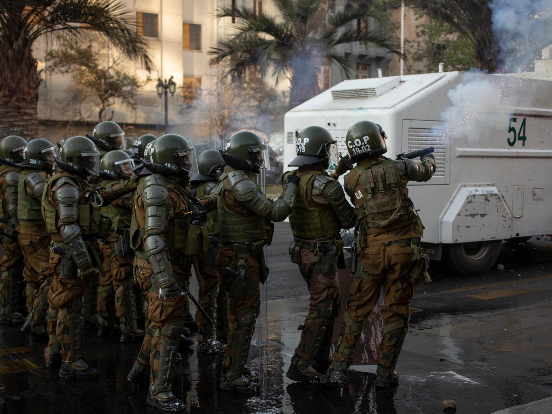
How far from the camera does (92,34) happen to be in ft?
66.0

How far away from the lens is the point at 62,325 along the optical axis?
504 cm

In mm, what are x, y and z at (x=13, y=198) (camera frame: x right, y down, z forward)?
(-2749, -86, 6660)

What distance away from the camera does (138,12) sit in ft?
109

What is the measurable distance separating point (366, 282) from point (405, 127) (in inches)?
155

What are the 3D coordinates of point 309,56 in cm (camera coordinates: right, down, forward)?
(104, -469, 1955)

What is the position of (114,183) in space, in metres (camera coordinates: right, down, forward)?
(-1.57, -0.23, 6.19)

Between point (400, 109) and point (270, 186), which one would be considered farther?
point (270, 186)

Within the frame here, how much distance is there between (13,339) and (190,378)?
85.0 inches

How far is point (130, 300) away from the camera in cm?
602

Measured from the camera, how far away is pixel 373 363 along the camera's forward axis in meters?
5.39

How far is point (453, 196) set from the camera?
8.79m

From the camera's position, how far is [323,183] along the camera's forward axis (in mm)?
4693

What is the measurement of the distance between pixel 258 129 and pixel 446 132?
24168mm

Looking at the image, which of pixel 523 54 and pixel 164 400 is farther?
pixel 523 54

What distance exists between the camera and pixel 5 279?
22.2 ft

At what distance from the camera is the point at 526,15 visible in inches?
415

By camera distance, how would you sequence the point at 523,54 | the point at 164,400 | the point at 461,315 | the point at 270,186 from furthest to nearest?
the point at 270,186
the point at 523,54
the point at 461,315
the point at 164,400

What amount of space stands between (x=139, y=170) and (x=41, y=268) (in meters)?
2.09

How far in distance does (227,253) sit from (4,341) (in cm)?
278

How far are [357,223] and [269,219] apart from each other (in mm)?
826

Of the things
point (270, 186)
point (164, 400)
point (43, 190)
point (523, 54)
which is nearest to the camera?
point (164, 400)
